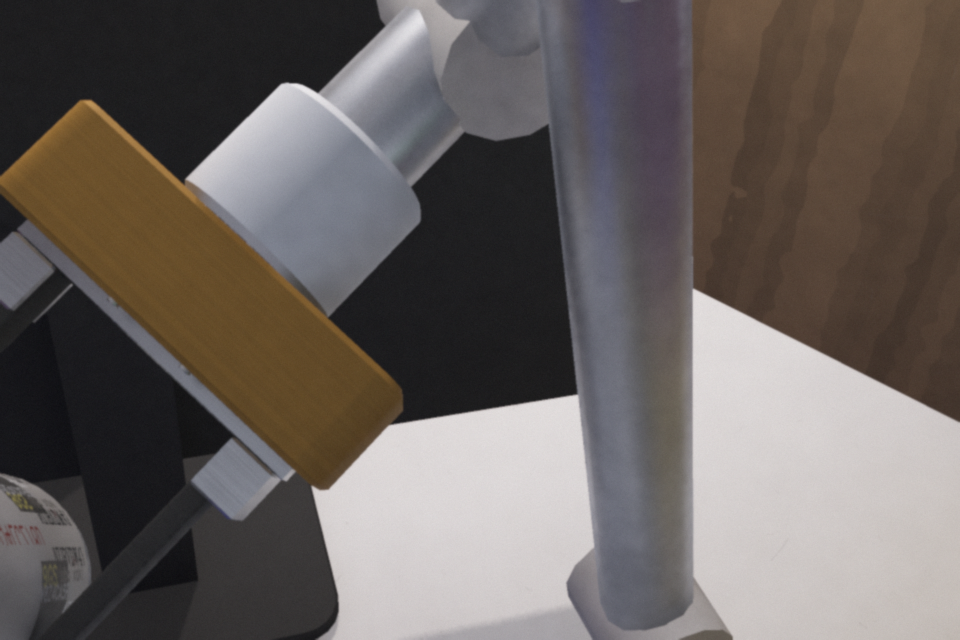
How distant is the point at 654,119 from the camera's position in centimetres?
40.6

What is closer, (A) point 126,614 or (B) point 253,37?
(B) point 253,37

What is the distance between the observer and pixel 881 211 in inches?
49.28

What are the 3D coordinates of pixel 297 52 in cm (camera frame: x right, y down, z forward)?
(-8.5, -12.5, 59.8)

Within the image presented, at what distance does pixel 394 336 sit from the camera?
0.741 m

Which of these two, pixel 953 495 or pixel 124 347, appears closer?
pixel 124 347

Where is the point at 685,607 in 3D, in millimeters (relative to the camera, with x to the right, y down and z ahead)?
(103, 144, 642)

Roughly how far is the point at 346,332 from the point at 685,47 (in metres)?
0.370

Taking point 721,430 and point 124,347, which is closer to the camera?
point 124,347

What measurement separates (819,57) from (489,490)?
0.578 meters

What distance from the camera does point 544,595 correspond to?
0.822 m

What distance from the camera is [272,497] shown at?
0.852 metres

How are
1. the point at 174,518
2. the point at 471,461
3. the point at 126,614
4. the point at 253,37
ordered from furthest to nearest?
the point at 471,461 → the point at 126,614 → the point at 253,37 → the point at 174,518

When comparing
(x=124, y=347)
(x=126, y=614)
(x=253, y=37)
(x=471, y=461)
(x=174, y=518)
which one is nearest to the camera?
(x=174, y=518)

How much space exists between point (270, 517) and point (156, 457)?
14.2cm

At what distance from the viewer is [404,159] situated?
0.459m

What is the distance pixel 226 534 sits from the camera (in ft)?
2.713

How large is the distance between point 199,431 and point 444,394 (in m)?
0.148

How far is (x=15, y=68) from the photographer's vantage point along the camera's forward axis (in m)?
0.564

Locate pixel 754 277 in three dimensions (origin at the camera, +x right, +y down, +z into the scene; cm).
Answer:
(29.7, -4.6, 139.1)

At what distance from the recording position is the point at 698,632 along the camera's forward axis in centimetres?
63.7

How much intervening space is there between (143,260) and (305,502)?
44.1cm

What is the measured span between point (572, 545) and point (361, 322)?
0.767 ft
